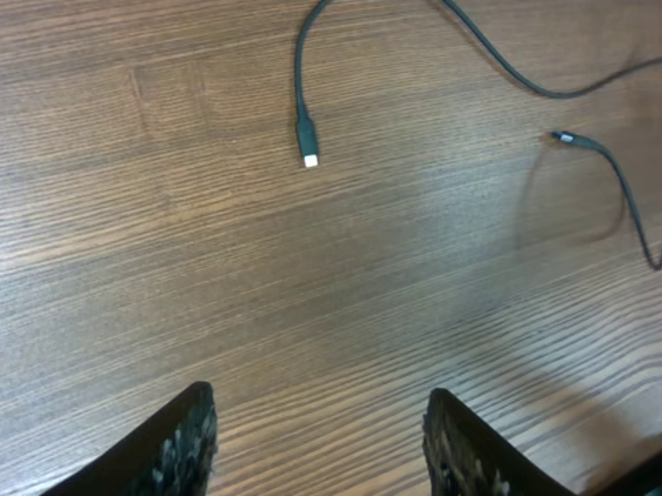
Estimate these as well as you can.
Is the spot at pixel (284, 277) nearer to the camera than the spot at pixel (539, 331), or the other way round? The spot at pixel (284, 277).
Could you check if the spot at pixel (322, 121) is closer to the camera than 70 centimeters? Yes.
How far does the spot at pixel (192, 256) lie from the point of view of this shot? 28.1 centimeters.
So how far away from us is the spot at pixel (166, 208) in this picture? 27.3 centimeters.
